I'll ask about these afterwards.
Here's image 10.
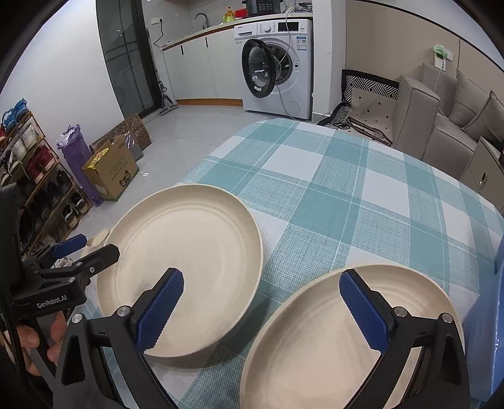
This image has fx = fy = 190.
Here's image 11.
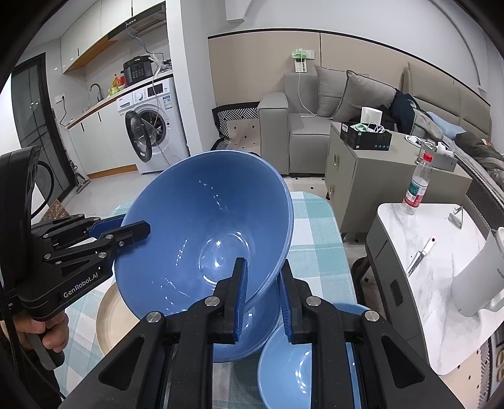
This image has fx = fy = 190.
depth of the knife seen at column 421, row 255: 41.3 cm
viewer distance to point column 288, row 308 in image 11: 7.7 cm
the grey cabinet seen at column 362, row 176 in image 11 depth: 61.1 cm
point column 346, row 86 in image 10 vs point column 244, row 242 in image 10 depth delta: 115.6 cm
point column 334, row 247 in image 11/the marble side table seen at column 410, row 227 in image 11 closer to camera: point column 334, row 247 in image 11
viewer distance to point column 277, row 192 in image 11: 15.2 cm
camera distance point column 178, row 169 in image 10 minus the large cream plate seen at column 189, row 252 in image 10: 89.7 cm
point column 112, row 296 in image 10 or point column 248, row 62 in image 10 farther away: point column 248, row 62 in image 10
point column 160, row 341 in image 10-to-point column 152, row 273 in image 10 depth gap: 5.0 cm
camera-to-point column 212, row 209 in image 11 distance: 20.8 cm
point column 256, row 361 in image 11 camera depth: 23.0 cm
